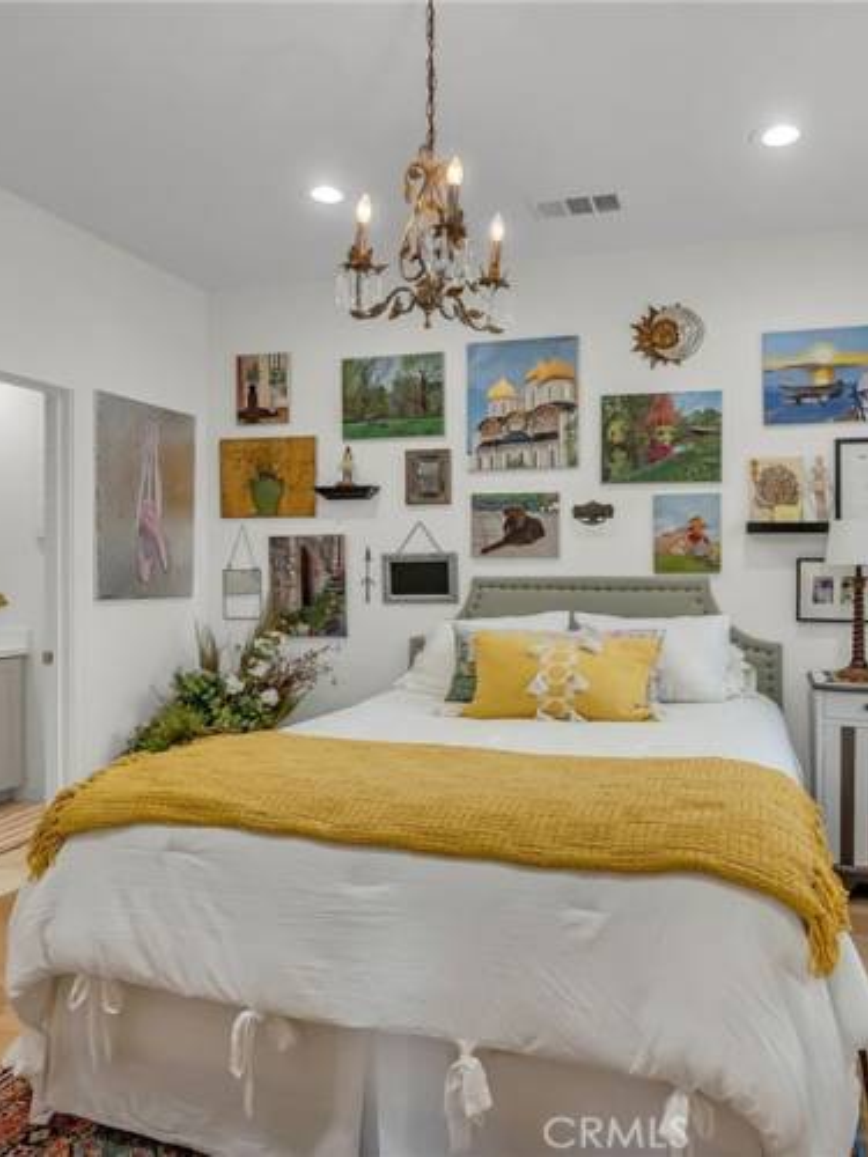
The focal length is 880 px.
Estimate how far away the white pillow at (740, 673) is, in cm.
360.7
